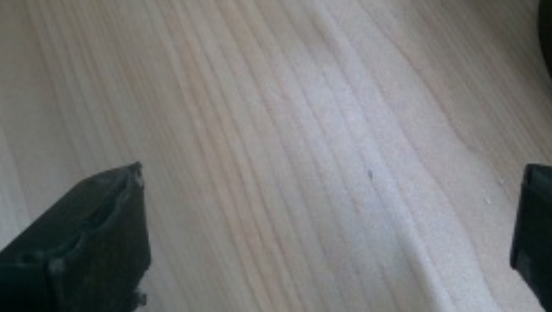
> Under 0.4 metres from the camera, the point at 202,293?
Yes.
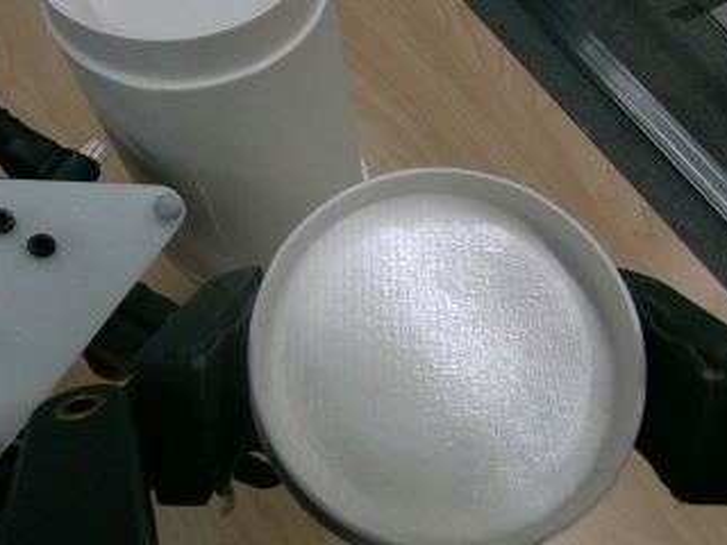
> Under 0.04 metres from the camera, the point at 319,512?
No.
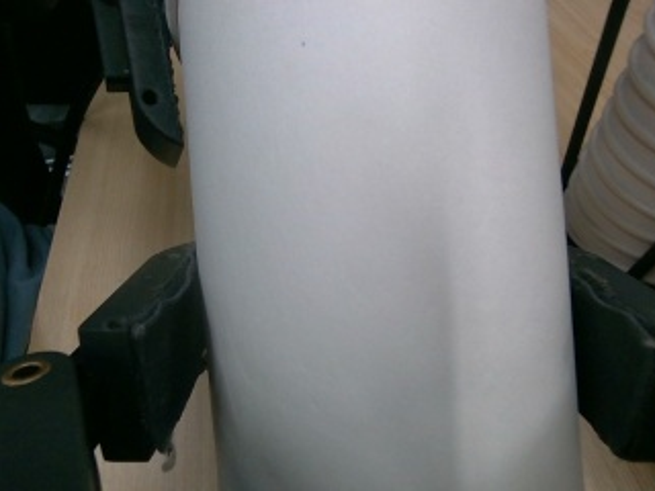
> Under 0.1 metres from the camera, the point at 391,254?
Yes.
